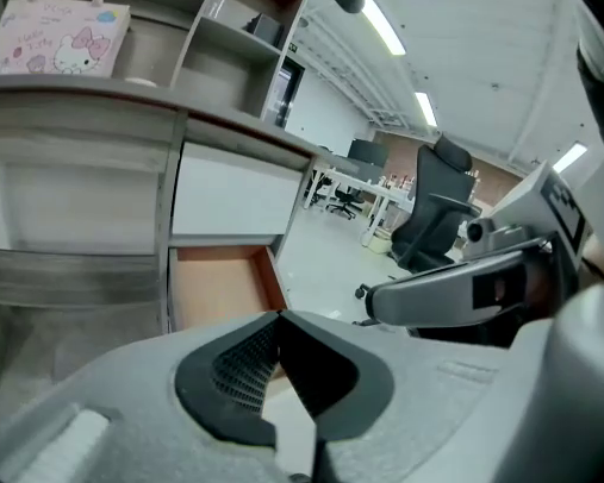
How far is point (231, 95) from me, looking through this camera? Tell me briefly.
The estimated depth of point (231, 95) from the camera is 17.4 inches.
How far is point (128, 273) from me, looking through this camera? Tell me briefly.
The estimated depth of point (128, 273) from the camera is 14.1 inches.
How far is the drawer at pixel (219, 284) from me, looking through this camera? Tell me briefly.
The estimated depth of the drawer at pixel (219, 284) from the camera is 12.3 inches.
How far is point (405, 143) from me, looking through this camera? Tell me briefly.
The estimated depth of point (405, 143) from the camera is 158.2 inches.
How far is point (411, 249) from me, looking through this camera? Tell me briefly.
The estimated depth of point (411, 249) from the camera is 31.6 inches.
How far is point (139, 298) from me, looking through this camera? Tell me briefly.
The estimated depth of point (139, 298) from the camera is 13.1 inches.
